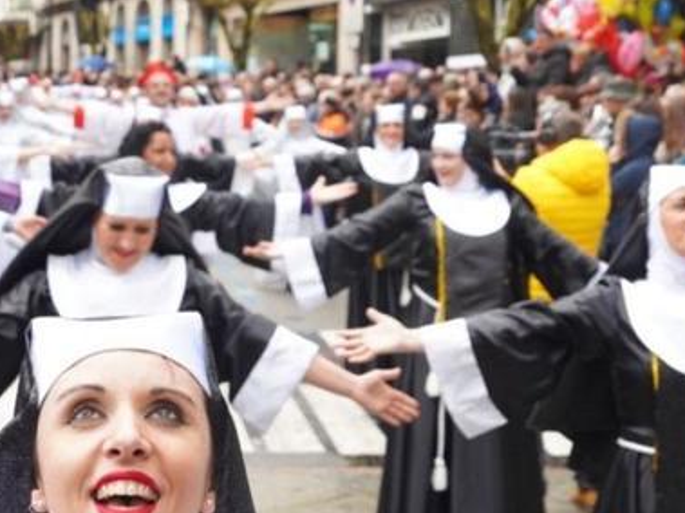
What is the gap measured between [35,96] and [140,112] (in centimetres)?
359

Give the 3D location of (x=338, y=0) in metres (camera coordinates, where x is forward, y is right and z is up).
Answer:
(38.75, -0.11, 6.63)

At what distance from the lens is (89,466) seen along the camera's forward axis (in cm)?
233

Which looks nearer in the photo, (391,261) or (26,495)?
(26,495)

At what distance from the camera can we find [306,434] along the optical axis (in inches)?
370

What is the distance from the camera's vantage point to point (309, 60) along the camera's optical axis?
137 feet

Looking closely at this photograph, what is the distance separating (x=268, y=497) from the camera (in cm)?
794

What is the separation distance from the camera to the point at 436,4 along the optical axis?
3221 cm

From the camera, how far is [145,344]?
2.44 m

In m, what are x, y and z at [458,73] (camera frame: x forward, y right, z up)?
(19.21, 1.46, 2.34)

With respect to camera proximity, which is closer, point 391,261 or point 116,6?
point 391,261

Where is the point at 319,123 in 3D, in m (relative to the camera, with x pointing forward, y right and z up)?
(18.18, -0.29, 1.62)

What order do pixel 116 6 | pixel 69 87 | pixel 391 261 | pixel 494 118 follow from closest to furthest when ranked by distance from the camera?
1. pixel 391 261
2. pixel 494 118
3. pixel 69 87
4. pixel 116 6

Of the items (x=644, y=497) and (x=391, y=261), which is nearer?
(x=644, y=497)

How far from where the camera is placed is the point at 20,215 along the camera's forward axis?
828 centimetres

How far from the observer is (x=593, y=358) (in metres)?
5.09

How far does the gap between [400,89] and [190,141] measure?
2.50 metres

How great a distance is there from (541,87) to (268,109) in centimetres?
427

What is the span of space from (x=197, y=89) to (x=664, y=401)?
59.9ft

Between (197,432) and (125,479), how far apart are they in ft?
0.56

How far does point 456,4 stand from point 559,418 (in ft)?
87.1

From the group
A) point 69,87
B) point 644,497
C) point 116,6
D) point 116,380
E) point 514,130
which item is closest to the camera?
point 116,380

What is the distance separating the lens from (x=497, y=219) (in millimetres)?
7283
